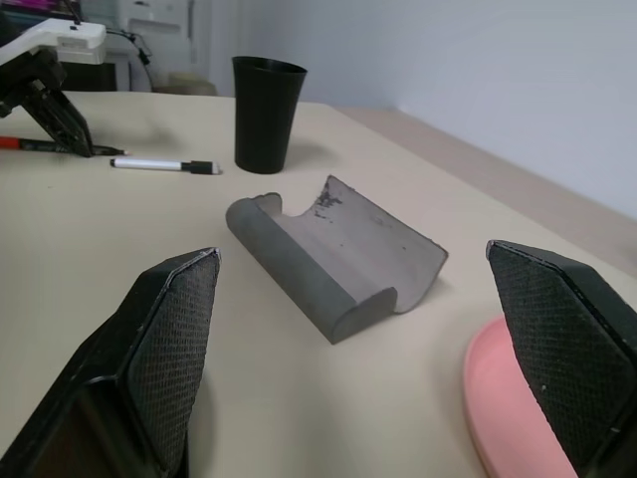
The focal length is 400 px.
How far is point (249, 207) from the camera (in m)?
0.32
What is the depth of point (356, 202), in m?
0.36
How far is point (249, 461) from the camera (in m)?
0.17
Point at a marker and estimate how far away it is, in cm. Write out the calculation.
Position in the image: (129, 163)
Edges: (110, 161), (220, 169)
Span in the image = √((220 - 110)² + (169 - 161)²) = 110 px
Physical span ≈ 10.9 cm
Distance = focal length × physical span / span in the image = 400 × 10.9 / 110 = 39.6 cm
